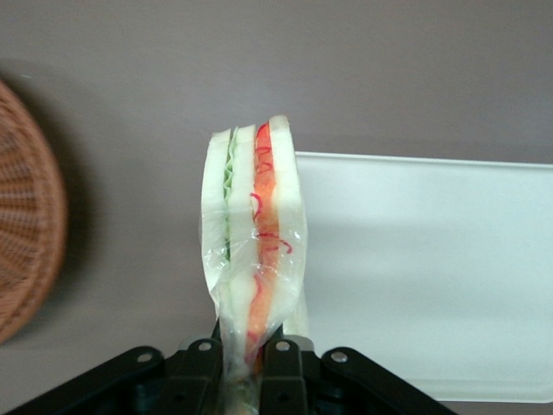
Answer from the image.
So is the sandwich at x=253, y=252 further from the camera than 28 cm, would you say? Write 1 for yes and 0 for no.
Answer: 0
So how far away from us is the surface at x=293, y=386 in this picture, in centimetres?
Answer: 8.9
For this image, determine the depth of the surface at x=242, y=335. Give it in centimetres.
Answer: 12.4
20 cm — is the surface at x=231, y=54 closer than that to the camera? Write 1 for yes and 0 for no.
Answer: 0
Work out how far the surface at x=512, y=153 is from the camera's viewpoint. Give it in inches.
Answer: 13.6
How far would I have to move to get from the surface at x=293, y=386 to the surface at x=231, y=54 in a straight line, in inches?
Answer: 12.4
